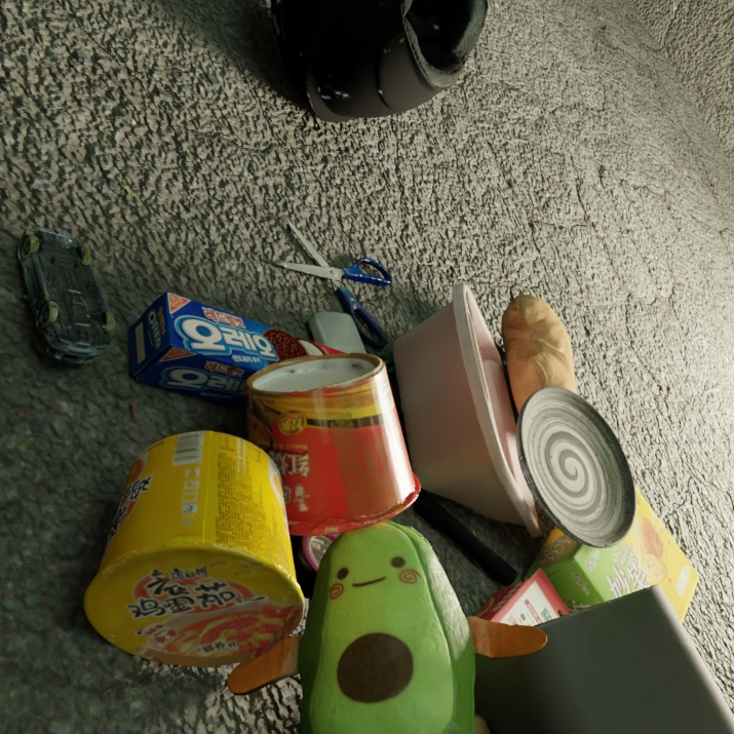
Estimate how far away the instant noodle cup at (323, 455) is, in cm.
73.4
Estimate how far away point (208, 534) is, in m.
0.579
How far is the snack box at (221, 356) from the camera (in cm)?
79.9
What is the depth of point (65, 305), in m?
0.694
